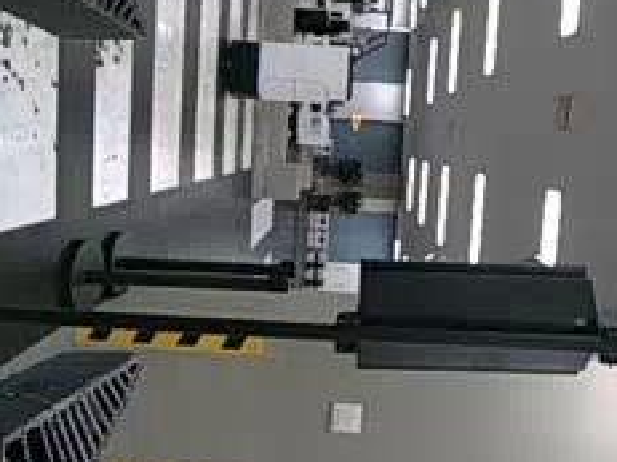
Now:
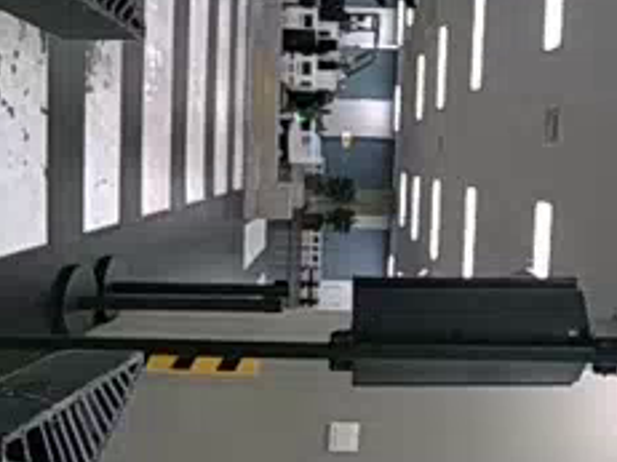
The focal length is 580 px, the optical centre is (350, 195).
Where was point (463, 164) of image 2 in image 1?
[473, 150]
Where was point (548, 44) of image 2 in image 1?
[565, 30]
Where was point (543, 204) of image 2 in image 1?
[553, 192]
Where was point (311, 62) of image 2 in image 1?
[322, 43]
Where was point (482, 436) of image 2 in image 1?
[484, 422]
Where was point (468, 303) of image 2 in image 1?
[475, 289]
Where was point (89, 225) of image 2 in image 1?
[98, 201]
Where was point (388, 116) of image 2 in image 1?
[399, 99]
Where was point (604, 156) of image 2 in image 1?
out of view
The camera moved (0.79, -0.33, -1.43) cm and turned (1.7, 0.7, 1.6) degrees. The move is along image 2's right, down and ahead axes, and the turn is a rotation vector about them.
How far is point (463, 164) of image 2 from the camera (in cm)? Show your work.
Same point in image 1: (473, 150)
Lens distortion: small
Corrected for the turn = (473, 150) rotated by (-1.7, -0.7, -1.6) degrees = (464, 164)
Shift in x = 464 - 463 = 1 px, too small to triangulate
Depth by eye ≈ 748.4 cm
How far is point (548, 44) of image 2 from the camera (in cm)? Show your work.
Same point in image 1: (565, 30)
Lens distortion: small
Corrected for the turn = (565, 30) rotated by (-1.7, -0.7, -1.6) degrees = (551, 43)
Shift in x = 551 - 548 = 3 px, too small to triangulate
Depth by eye ≈ 453.6 cm
